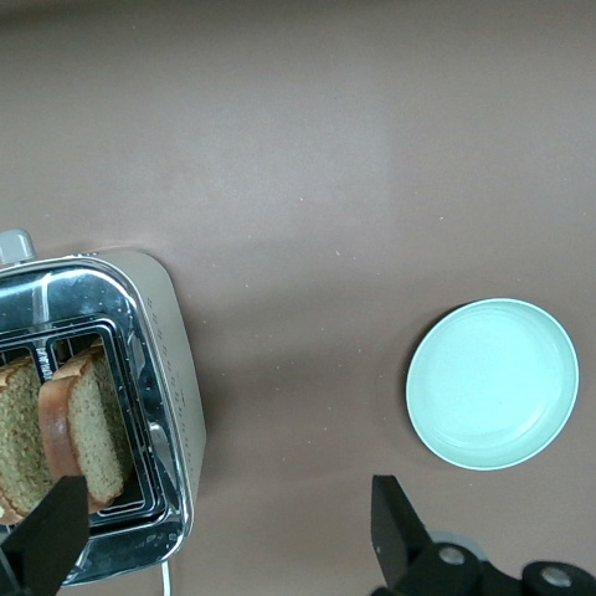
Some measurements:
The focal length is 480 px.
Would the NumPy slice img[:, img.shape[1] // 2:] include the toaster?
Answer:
No
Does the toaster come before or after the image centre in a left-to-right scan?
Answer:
Before
